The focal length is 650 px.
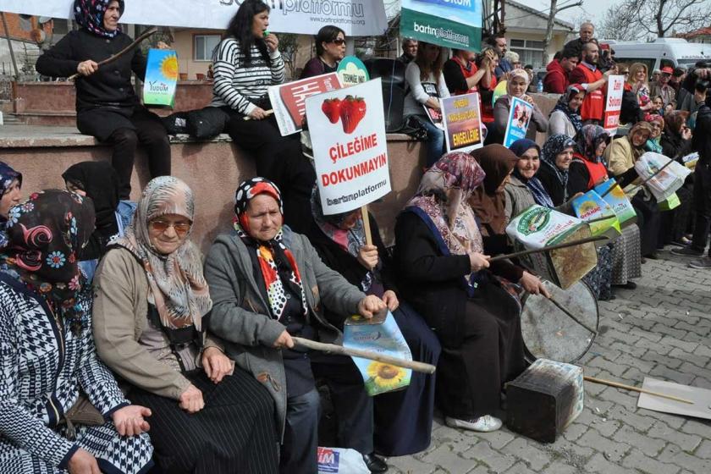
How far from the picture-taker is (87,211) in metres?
2.51

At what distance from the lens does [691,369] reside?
4887 mm

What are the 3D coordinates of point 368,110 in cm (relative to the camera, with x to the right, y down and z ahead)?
(7, -66, 341)

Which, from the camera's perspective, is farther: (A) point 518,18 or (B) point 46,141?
(A) point 518,18

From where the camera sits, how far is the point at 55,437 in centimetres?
238

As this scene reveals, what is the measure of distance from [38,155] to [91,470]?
1.96 m

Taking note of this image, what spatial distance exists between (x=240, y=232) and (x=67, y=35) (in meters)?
1.70

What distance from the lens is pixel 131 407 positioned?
2598 millimetres

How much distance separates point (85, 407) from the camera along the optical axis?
256cm

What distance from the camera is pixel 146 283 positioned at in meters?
2.79

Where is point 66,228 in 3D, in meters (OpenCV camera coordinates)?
(-1.06, -0.03, 2.39)

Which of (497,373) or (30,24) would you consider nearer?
(497,373)

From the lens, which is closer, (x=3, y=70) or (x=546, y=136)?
(x=546, y=136)

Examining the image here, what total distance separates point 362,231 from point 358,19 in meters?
2.87

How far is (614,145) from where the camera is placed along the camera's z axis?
7.68 metres

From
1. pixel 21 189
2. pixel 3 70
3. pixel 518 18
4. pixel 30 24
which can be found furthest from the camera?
pixel 518 18

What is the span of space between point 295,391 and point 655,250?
6.50 metres

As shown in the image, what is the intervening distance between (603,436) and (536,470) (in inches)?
24.7

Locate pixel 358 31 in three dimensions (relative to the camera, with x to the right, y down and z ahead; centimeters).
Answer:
(3, -192, 607)

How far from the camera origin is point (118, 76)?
3.90 m

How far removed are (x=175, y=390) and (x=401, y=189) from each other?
3.54 m

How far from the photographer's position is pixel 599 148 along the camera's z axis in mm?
6715

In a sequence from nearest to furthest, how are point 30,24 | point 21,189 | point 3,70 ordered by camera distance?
point 21,189 → point 30,24 → point 3,70
